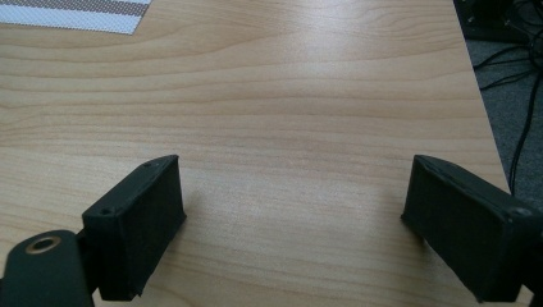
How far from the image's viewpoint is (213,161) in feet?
0.367

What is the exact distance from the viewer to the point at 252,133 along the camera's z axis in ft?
0.387

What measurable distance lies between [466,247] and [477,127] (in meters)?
0.075

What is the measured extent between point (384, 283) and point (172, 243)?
7.3 cm

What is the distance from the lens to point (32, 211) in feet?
0.335

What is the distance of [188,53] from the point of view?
0.141 m

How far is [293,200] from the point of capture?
10.4 cm

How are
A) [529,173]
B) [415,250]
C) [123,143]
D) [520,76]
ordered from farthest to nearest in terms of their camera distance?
[520,76], [529,173], [123,143], [415,250]

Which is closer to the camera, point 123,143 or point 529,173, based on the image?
point 123,143

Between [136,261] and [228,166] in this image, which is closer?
[136,261]

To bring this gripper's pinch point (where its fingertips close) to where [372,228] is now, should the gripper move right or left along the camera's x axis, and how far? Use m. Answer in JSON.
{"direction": "right", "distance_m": 0.027}

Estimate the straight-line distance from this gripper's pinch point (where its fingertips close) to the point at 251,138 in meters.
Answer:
0.021

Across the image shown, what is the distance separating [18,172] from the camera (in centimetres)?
11.0

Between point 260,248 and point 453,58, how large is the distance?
0.132 meters

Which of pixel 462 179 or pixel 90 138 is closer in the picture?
pixel 462 179

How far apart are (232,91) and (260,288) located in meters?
0.083

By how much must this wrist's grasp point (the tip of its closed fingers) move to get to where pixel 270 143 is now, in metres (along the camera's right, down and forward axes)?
(-0.009, -0.010, 0.003)

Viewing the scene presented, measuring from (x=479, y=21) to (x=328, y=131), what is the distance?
138.6 cm

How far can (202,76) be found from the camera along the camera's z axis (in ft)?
0.437

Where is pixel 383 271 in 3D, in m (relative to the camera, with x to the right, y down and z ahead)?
(0.037, 0.040, 0.092)

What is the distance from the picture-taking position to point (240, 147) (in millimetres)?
115

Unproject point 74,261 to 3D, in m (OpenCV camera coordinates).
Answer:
(-0.038, 0.021, 0.053)

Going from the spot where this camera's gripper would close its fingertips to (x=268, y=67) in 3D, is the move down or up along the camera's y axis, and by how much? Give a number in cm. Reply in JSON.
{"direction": "up", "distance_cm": 4.9}

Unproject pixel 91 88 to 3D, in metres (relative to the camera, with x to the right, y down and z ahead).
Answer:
(-0.084, -0.030, 0.130)

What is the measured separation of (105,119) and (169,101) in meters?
0.028

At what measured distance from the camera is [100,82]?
13.2 centimetres

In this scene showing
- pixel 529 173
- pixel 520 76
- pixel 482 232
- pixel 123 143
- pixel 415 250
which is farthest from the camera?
pixel 520 76
